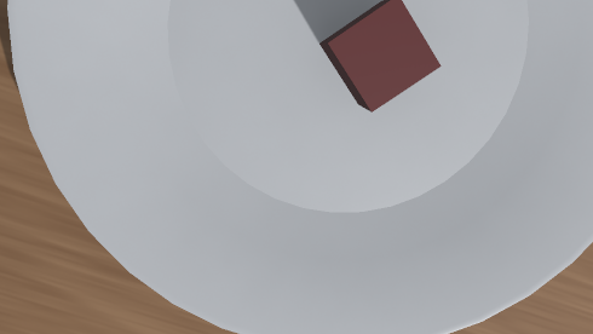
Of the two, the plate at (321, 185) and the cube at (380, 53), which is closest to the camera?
The cube.
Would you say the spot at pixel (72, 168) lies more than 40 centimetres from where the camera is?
No.
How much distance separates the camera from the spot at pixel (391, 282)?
About 24.7 centimetres.
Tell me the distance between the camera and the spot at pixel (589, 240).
About 23.8 centimetres.
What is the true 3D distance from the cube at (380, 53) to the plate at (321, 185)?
About 6.5 centimetres.
